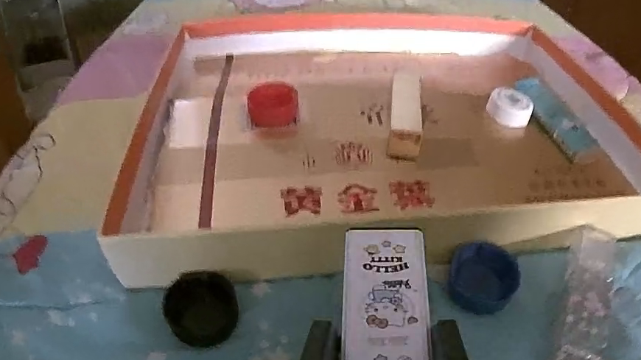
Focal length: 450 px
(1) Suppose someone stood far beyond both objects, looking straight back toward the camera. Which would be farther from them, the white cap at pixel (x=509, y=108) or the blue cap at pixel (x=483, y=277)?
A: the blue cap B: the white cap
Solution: A
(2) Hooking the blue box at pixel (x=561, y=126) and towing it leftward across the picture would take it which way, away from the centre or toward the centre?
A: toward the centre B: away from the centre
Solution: A
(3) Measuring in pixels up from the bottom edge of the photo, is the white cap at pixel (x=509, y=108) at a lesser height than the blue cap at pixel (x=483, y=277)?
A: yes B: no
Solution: B
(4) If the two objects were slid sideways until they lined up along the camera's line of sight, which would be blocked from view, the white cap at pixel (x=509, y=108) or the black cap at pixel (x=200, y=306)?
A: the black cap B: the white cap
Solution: B
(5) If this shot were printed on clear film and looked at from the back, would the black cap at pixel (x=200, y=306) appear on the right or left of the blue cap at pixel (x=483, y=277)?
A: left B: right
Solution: B
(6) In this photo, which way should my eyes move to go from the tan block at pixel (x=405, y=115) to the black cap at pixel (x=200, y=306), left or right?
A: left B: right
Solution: A
